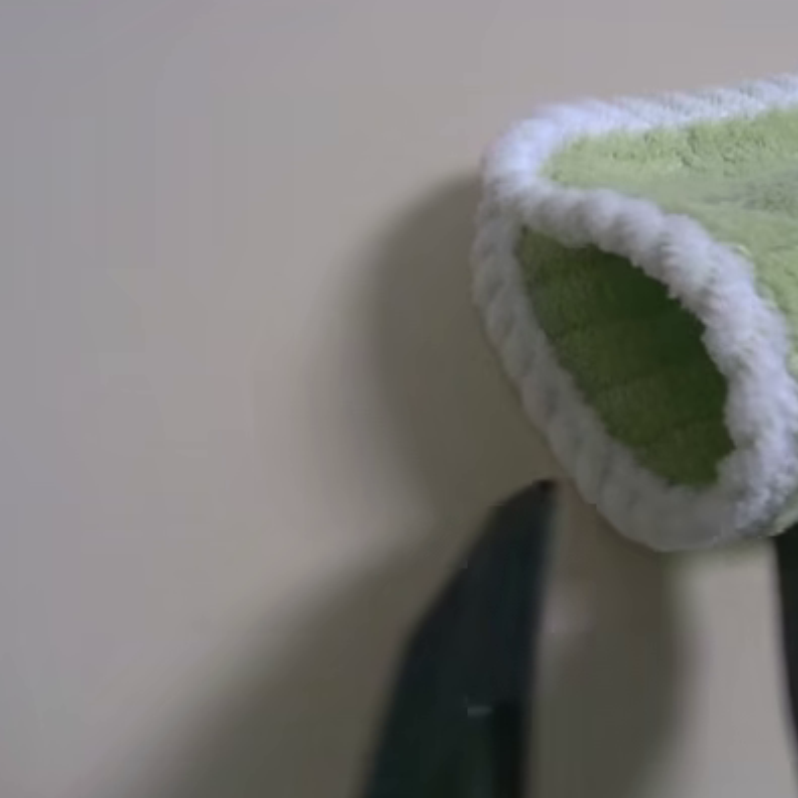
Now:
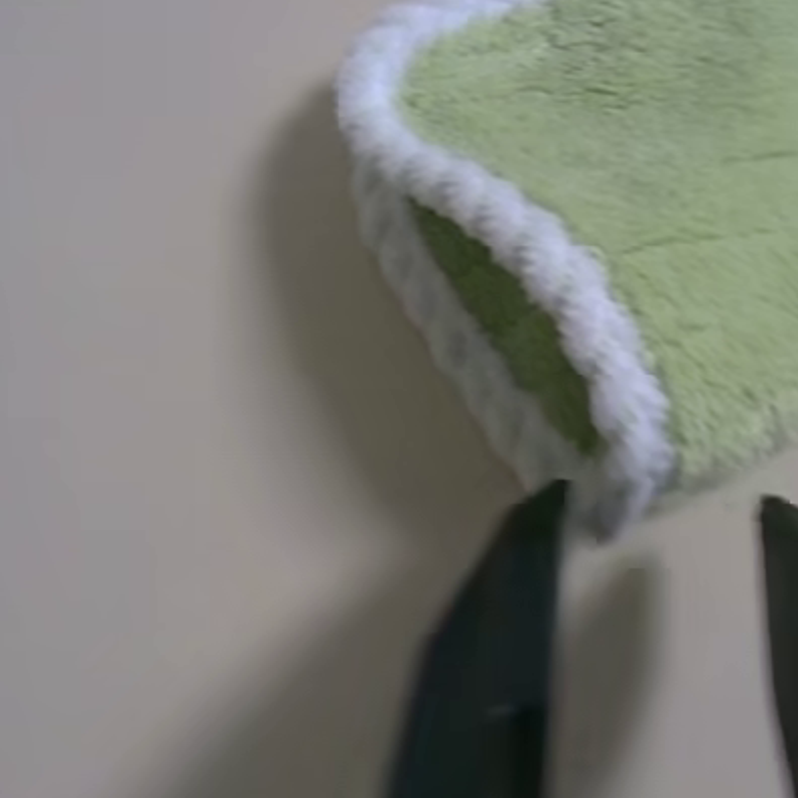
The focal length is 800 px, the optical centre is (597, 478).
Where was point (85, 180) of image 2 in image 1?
[222, 229]
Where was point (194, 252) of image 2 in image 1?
[286, 300]
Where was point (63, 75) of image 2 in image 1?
[237, 152]
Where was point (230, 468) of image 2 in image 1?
[248, 484]
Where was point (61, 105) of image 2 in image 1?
[227, 172]
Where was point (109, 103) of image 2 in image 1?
[264, 177]
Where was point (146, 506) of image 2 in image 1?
[164, 499]
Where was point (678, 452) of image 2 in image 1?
moved
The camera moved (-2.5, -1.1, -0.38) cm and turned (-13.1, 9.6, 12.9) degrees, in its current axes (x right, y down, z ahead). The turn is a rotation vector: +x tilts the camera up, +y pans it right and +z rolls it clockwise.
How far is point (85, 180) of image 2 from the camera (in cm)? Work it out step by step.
Same point in image 1: (222, 229)
Lens distortion: small
Without the rotation = (222, 229) rotated by (13.1, -9.6, -12.9) degrees = (-88, 99)
Parallax in x = -88 - 85 = -173 px
Pixels from centre = -88 - 597 = -685 px
Depth = (focal length * move right - pixels from centre * move ahead) / parallax = (800 * (-2.5) - (-685) * (-0.38)) / (-173) = (-2000 - 260.3) / (-173) = -2260.3 / (-173) = 13.1 cm
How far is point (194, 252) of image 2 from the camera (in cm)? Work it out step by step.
Same point in image 1: (286, 300)
Lens distortion: small
Without the rotation = (286, 300) rotated by (13.1, -9.6, -12.9) degrees = (27, 175)
Parallax in x = 27 - 194 = -167 px
Pixels from centre = 27 - 597 = -570 px
Depth = (focal length * move right - pixels from centre * move ahead) / parallax = (800 * (-2.5) - (-570) * (-0.38)) / (-167) = (-2000 - 216.6) / (-167) = -2216.6 / (-167) = 13.3 cm
